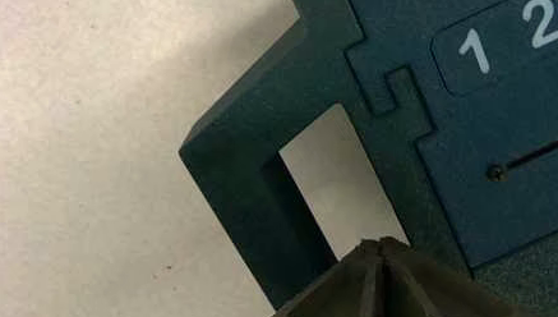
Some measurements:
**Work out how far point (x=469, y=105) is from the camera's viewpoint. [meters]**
0.119 m

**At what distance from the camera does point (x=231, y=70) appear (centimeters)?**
20.7 cm

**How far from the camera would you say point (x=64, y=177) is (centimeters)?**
22.0 cm

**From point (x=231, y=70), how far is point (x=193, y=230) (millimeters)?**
66 mm

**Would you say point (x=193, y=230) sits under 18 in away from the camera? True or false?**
true

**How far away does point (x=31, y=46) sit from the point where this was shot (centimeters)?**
20.5 cm

